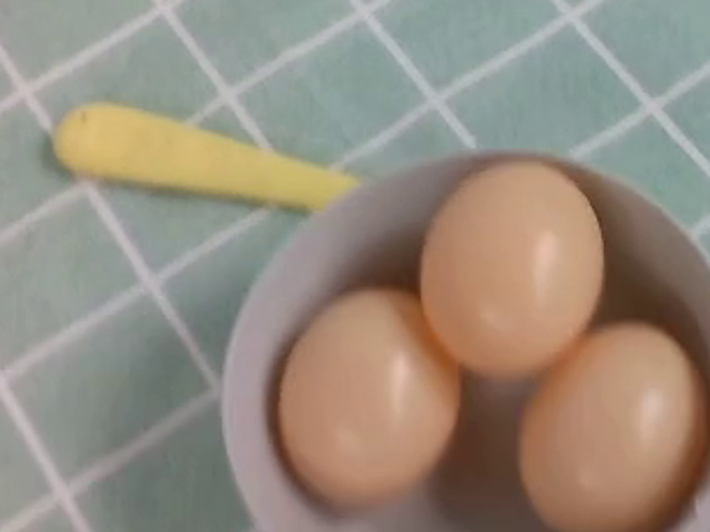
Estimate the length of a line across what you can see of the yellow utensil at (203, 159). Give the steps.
Real size ≈ 2.1 cm
Opposite edges: (196, 196), (210, 130)
Size in the image = √((210 - 196)² + (196 - 130)²) = 67 px
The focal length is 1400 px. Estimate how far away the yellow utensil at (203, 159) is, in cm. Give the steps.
Distance = focal length · real size / size in the image = 1400 · 2.1 / 67 = 43.9 cm
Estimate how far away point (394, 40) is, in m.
0.440
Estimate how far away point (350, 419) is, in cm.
33.5
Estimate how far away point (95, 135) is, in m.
0.429
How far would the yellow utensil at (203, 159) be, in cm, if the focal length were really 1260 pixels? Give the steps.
Distance = focal length · real size / size in the image = 1260 · 2.1 / 67 = 39.5 cm
